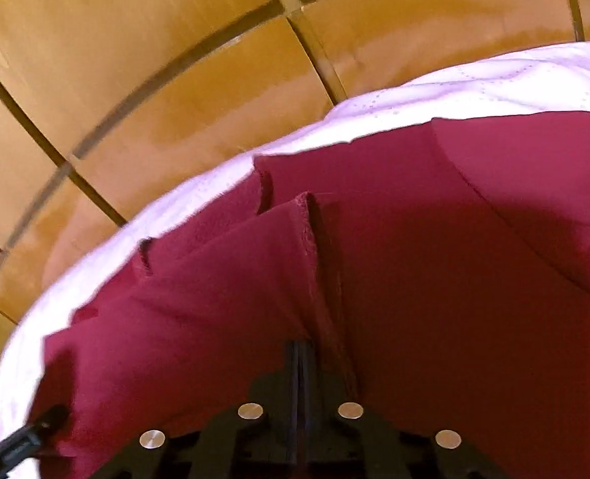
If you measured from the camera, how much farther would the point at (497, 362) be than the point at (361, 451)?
About 0.03 meters.
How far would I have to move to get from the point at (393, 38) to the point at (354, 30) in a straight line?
Looks like 0.05 meters.
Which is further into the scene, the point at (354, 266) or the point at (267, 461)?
The point at (354, 266) is further.
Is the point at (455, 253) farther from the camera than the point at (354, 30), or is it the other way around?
It would be the point at (354, 30).
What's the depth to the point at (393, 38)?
0.30 meters.
